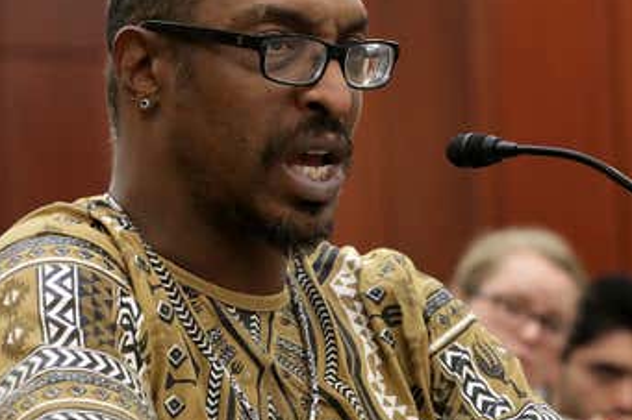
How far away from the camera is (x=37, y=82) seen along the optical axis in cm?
2123

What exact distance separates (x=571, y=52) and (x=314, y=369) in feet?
34.8

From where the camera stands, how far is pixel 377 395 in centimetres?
434

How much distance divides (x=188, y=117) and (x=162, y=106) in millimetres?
86

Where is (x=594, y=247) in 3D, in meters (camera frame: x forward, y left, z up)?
(14.87, -1.10, -0.15)

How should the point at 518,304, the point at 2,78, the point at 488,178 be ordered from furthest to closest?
the point at 2,78, the point at 488,178, the point at 518,304

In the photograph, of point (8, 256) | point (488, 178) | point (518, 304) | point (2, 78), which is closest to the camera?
point (8, 256)

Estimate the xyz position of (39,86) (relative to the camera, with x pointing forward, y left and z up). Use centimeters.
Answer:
(2124, 155, 70)

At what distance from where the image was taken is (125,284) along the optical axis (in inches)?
152

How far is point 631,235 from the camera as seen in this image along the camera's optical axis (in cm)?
1501

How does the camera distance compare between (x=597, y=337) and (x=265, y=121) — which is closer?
(x=265, y=121)

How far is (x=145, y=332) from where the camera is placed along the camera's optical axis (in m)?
3.85

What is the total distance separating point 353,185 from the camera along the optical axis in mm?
15222

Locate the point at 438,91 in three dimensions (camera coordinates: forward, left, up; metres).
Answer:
(14.49, -0.47, 0.46)

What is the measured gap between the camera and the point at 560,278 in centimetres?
981

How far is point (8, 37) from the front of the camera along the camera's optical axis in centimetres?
2112

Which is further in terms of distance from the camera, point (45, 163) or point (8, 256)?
point (45, 163)

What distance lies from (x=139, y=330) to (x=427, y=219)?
10.7 metres

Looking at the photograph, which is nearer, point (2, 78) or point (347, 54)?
point (347, 54)

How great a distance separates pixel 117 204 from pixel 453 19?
10.3 metres

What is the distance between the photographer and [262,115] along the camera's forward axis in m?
4.00

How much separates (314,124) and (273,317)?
1.00ft

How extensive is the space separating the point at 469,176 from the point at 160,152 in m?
10.1
